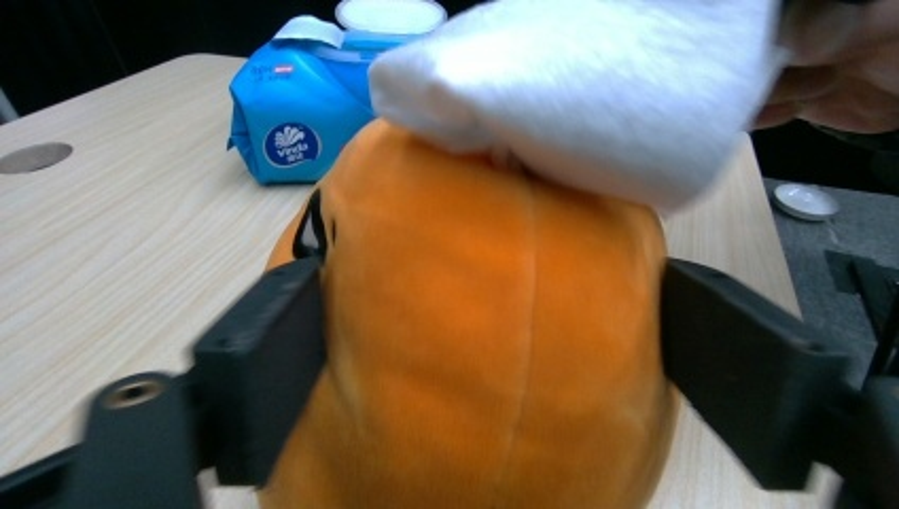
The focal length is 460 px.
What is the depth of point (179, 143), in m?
0.36
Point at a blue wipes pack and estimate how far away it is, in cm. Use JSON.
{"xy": [302, 79], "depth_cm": 27.8}
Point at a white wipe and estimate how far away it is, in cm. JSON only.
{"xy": [628, 111], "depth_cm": 6.8}
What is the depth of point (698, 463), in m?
0.17
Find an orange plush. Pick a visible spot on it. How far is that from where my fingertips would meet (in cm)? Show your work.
Where the fingertips would meet: at (491, 281), depth ≈ 11.2 cm
Orange plush: at (495, 399), depth ≈ 7.6 cm
Ahead = object depth - fingertip depth = 7.6 - 11.2 = -3.6 cm
Right of the fingertips ≈ -0.3 cm
Down from the fingertips ≈ 1.8 cm
Distance = sqrt(ahead^2 + right^2 + down^2) = sqrt((-3.6)^2 + (-0.3)^2 + 1.8^2) = 4.0 cm
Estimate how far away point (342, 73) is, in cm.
28.0
